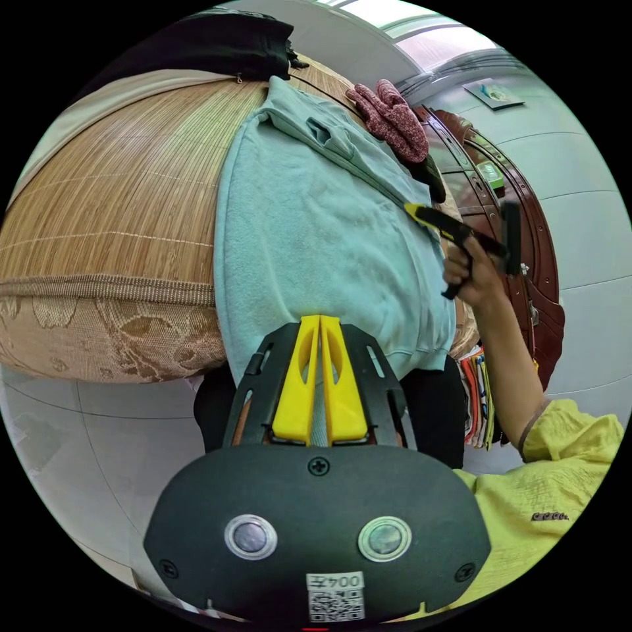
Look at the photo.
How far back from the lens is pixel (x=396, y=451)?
Pixel (x=396, y=451) sits about 4.9cm away.
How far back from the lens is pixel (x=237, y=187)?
Pixel (x=237, y=187) sits about 14.2cm away.
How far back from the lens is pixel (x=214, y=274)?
Pixel (x=214, y=274) sits about 13.2cm away.
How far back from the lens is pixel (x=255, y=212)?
Pixel (x=255, y=212) sits about 14.7cm away.
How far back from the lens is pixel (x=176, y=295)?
Pixel (x=176, y=295) sits about 11.9cm away.
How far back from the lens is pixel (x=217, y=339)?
Pixel (x=217, y=339) sits about 14.9cm away.
